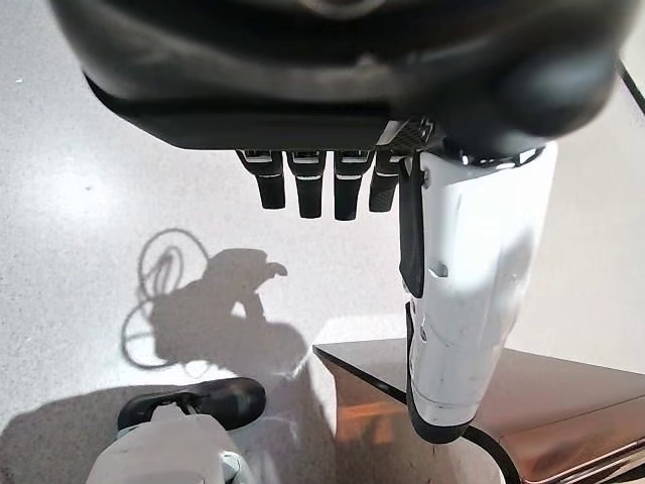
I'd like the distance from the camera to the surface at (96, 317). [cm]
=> about 43.1 cm
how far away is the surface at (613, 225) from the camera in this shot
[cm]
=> about 94.2 cm
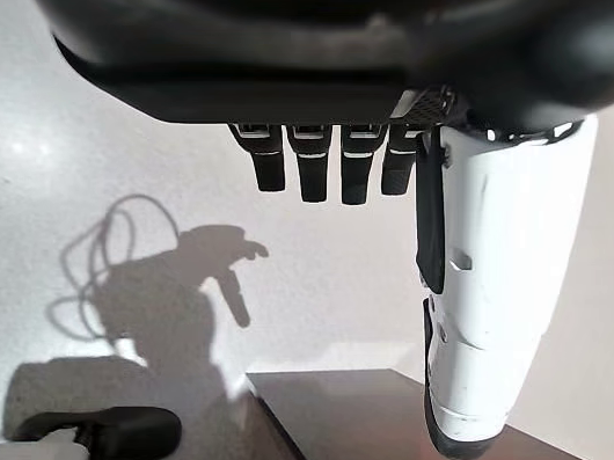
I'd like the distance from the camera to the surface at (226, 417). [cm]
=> about 53.8 cm
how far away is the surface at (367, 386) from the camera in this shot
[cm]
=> about 52.1 cm
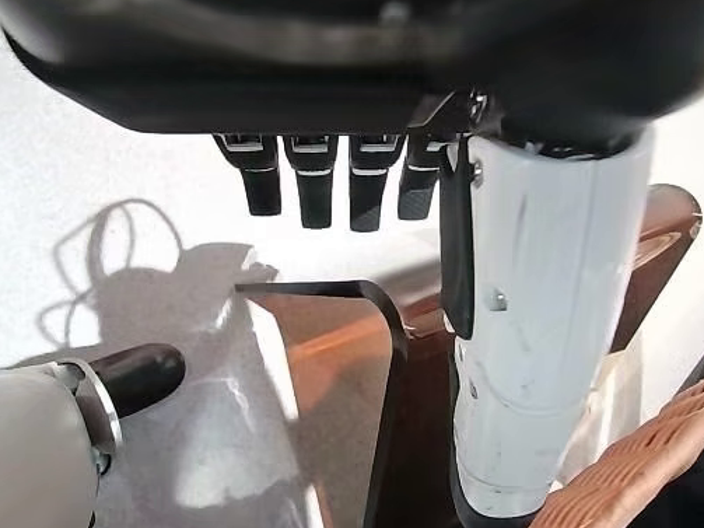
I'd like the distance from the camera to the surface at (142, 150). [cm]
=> about 52.4 cm
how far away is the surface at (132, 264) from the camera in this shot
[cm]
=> about 49.4 cm
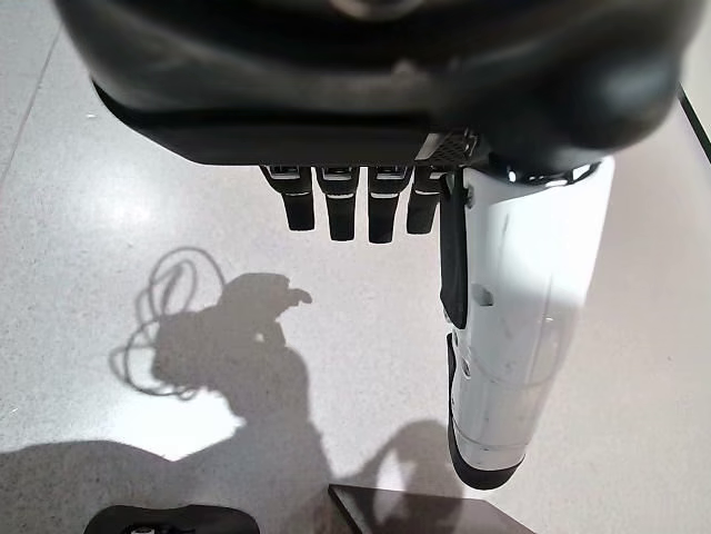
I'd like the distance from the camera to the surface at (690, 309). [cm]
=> about 95.3 cm
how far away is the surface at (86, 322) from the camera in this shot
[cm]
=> about 43.2 cm
